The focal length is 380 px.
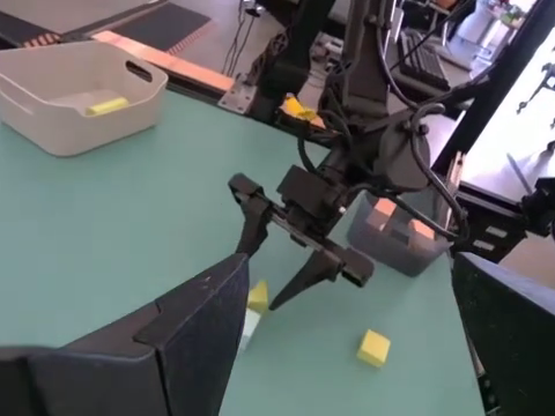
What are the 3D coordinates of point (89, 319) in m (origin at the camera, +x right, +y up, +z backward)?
(-0.172, -0.103, -0.362)

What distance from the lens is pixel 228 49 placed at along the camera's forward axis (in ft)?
10.342

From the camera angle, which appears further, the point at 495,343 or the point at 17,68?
the point at 17,68

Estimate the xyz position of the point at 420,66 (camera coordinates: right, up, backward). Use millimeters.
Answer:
(413, 410, -1044)

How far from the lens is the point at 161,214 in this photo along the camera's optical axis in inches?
19.01

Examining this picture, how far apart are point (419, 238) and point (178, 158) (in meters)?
0.375

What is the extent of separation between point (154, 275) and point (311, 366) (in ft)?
0.632

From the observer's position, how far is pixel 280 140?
695 millimetres

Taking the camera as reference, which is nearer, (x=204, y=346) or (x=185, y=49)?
(x=204, y=346)

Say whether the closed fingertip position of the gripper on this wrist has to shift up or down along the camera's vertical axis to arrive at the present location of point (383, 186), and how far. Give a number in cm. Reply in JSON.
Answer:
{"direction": "up", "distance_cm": 4.1}

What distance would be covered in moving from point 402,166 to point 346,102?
0.336 feet

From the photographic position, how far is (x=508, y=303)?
7.6 centimetres

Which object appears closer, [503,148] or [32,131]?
[32,131]

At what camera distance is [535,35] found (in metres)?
0.506

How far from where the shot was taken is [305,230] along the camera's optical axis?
1.257 feet

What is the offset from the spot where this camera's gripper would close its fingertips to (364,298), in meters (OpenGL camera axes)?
(0.091, -0.096, -0.363)

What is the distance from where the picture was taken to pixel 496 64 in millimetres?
546

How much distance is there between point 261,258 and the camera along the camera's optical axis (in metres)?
0.475

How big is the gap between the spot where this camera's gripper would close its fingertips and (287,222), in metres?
0.283

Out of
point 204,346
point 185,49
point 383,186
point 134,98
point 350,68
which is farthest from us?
point 185,49

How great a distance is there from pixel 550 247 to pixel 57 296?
251.8 centimetres

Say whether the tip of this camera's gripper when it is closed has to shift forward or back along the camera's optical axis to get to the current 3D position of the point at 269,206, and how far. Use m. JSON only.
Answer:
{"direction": "forward", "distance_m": 0.292}

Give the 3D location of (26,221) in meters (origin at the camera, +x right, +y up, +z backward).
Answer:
(-0.265, -0.014, -0.425)

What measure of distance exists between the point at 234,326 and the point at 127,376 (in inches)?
1.67

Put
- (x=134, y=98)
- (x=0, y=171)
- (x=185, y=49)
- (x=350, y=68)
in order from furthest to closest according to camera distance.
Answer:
(x=185, y=49)
(x=134, y=98)
(x=0, y=171)
(x=350, y=68)

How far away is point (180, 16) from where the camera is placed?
11.032 feet

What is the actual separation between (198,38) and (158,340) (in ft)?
11.205
